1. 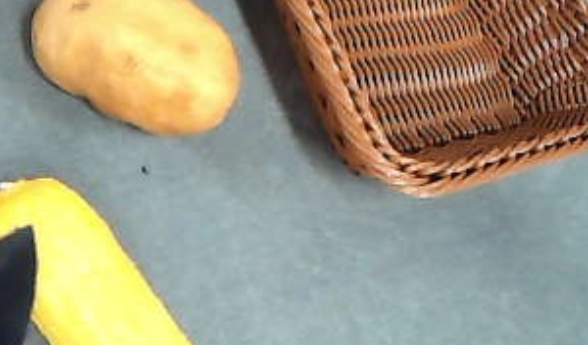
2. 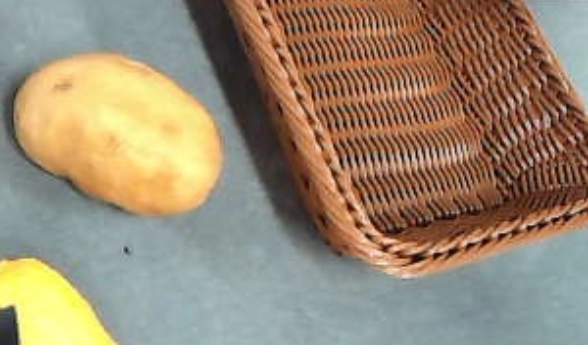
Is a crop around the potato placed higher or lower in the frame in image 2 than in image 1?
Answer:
Lower
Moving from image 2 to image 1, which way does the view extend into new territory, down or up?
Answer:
Down
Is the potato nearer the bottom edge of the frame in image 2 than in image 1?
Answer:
Yes
